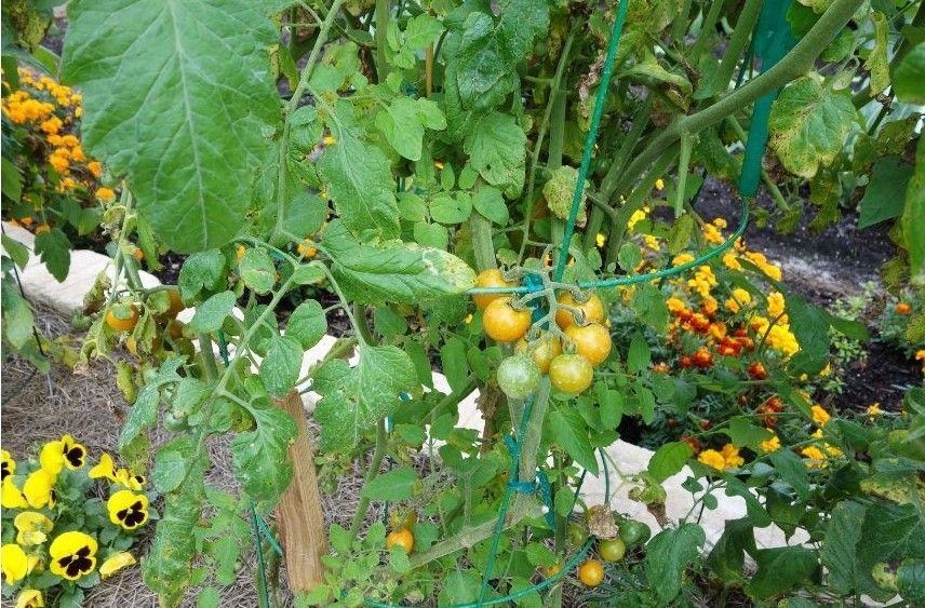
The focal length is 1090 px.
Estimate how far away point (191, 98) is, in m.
0.575
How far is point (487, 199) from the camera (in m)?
0.888
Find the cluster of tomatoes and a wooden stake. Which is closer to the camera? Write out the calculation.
Cluster of tomatoes: pixel (547, 345), depth ≈ 75.4 cm
Wooden stake: pixel (302, 508), depth ≈ 104.4 cm
Depths: 75.4 < 104.4
Answer: cluster of tomatoes
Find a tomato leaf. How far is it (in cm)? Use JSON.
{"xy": [393, 270], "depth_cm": 72.5}
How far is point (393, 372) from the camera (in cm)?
76.0
